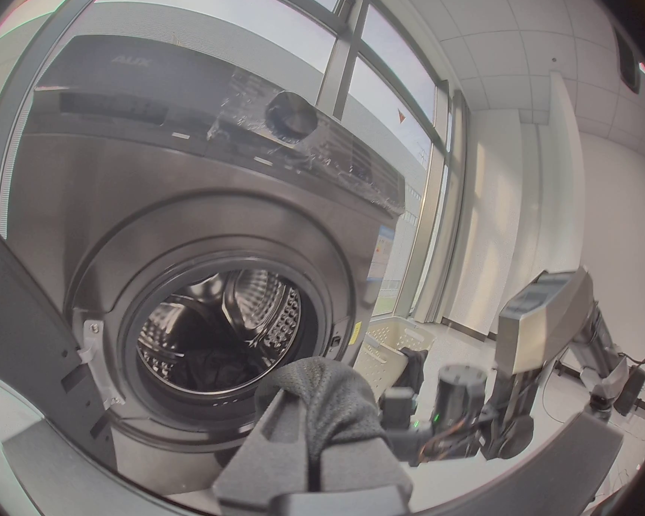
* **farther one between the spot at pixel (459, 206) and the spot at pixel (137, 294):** The spot at pixel (459, 206)
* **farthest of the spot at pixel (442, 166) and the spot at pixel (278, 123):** The spot at pixel (442, 166)
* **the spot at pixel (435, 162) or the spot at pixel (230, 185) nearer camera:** The spot at pixel (230, 185)
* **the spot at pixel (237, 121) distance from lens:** 161 millimetres
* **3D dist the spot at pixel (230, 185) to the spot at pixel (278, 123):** 89 millimetres
